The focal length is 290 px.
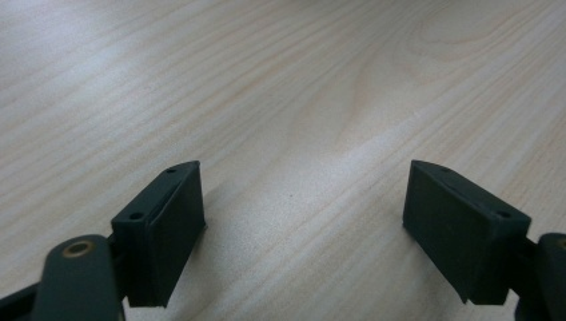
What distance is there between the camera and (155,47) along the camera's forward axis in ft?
0.49

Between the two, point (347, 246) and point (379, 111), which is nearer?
point (347, 246)

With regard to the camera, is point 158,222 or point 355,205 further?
point 355,205

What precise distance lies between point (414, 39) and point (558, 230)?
10.8cm

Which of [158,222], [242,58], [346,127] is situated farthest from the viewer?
[242,58]

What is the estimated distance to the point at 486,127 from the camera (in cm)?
12.7

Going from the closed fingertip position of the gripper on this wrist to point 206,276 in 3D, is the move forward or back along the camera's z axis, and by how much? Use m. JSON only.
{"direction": "back", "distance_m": 0.018}

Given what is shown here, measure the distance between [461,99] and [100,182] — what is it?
161 millimetres

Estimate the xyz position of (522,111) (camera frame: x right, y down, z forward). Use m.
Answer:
(0.110, -0.023, 0.132)

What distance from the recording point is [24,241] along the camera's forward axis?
10.0 centimetres

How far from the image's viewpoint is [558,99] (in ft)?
0.45

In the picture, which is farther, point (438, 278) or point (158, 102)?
point (158, 102)

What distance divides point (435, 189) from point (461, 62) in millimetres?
106

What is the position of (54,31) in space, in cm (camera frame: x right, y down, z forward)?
(-12.3, -7.0, 15.5)

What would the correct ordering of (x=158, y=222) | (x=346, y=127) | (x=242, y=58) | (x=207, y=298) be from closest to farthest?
(x=158, y=222), (x=207, y=298), (x=346, y=127), (x=242, y=58)

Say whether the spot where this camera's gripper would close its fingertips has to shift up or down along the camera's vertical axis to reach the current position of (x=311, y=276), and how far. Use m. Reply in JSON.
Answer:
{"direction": "down", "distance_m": 0.031}

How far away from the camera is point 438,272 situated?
97 millimetres

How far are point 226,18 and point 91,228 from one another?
0.12 m

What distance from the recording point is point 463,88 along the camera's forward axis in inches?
5.46

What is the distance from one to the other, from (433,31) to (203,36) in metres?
0.13

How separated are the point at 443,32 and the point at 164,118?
0.504ft

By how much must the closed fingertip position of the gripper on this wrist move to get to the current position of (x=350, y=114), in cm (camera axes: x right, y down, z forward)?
(2.1, -2.8, 1.6)

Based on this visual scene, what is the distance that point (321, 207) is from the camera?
108mm

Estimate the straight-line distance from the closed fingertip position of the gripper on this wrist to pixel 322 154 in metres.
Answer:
0.01

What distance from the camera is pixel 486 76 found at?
0.14m

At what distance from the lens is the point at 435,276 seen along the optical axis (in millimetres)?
97

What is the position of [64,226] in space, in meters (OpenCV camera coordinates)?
(-0.078, 0.024, 0.103)
